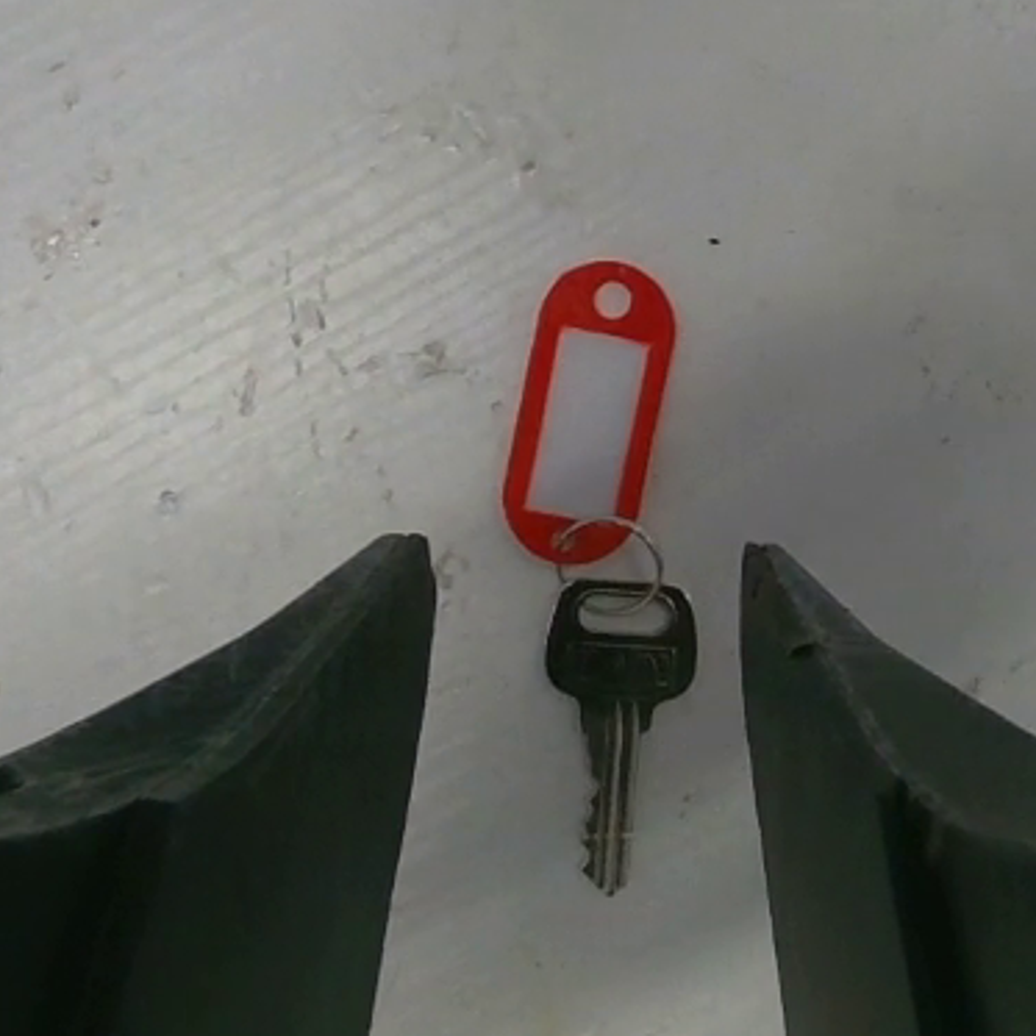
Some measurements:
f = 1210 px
Seen from the camera, the red tag lies at a depth of 195 millimeters.
The red tag is roughly 22 millimeters across.
The span of the red tag along its longest direction is 49 millimeters.
